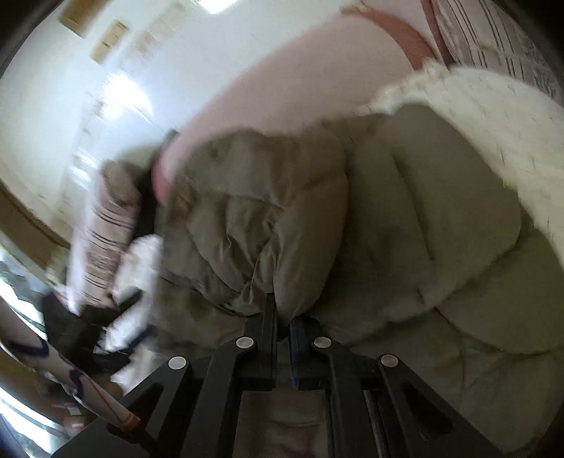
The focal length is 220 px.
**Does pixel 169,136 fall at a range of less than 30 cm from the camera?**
no

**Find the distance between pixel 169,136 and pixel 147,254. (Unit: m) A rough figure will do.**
Estimated: 0.39 m.

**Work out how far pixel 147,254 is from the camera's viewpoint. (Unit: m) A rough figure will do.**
About 0.57 m.

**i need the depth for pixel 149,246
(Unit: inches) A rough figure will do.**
It's 22 in away.

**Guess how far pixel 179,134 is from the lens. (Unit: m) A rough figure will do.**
Pixel 179,134 sits about 0.47 m away.

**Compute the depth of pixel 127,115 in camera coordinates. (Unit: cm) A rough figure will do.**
Depth: 54 cm.

